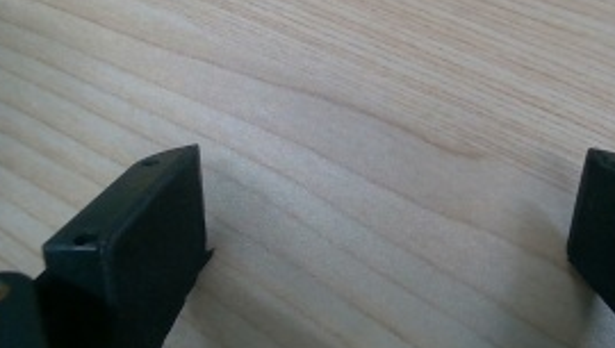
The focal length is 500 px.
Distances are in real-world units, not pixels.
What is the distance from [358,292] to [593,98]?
7.4 centimetres

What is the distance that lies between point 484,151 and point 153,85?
8.1 cm

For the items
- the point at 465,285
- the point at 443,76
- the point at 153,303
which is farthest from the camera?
the point at 443,76

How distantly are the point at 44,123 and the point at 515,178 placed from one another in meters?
0.110

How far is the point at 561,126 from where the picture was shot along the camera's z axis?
112 mm

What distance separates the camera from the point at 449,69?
0.121 metres

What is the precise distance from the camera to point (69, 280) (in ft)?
0.193

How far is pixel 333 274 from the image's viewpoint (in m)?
0.100

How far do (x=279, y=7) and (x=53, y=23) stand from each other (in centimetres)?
6.0

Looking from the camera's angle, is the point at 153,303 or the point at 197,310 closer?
the point at 153,303

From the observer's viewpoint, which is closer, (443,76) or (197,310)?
(197,310)

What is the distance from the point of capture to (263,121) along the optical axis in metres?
0.117

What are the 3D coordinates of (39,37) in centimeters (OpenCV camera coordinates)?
(-7.0, -3.6, 13.3)

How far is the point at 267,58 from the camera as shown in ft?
0.411

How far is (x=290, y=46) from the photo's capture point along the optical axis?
0.127 m

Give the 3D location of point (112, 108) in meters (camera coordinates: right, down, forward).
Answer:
(-0.046, -0.016, 0.121)

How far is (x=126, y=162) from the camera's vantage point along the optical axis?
114 millimetres

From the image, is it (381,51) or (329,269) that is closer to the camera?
(329,269)

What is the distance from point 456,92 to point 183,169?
0.232ft

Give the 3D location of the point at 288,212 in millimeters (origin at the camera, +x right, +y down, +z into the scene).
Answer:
(-4, 8, 107)

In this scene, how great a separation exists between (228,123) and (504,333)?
0.074 m

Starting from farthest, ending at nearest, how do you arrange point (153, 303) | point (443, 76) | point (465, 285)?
point (443, 76), point (465, 285), point (153, 303)

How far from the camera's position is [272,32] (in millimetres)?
129
